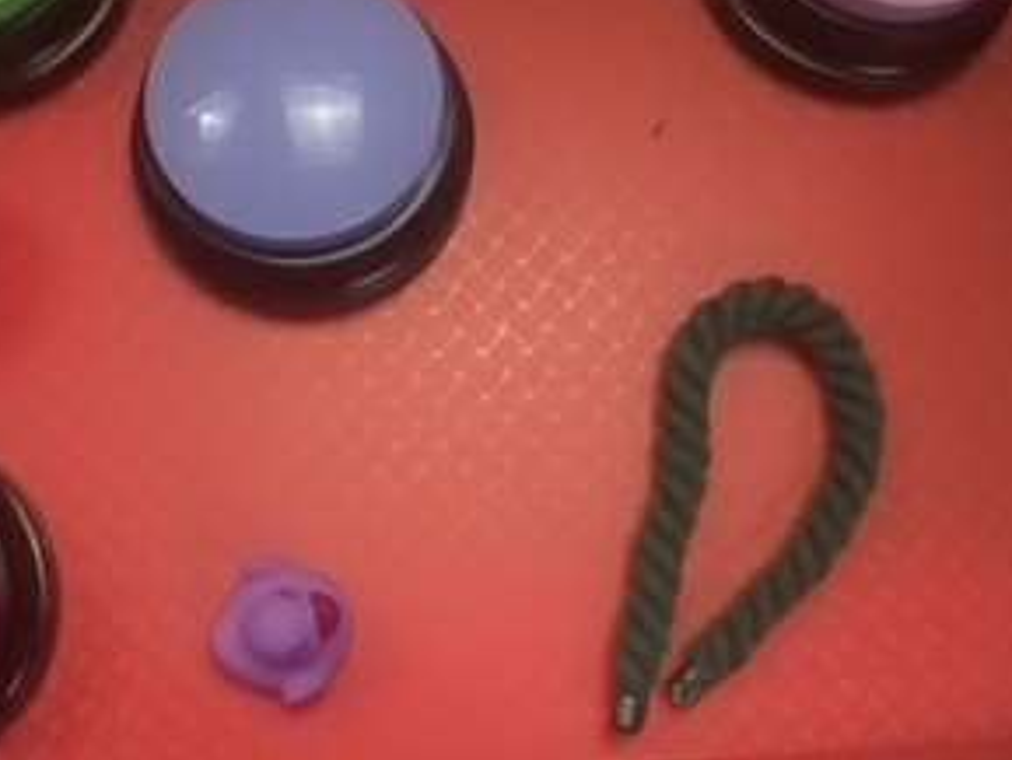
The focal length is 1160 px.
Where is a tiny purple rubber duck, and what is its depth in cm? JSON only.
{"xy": [281, 632], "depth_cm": 26.8}
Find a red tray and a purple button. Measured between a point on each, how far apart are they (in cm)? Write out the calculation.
Red tray: pixel (477, 751), depth ≈ 28.8 cm
Purple button: pixel (302, 127), depth ≈ 26.2 cm
Offset across the image ≈ 15.2 cm
Depth offset = 28.8 − 26.2 = 2.6 cm
Distance = √(offset across the image² + depth offset²) = √(15.2² + 2.6²) = 15.4 cm
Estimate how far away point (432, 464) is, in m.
0.294
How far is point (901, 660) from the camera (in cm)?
29.1
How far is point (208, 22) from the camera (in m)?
0.263
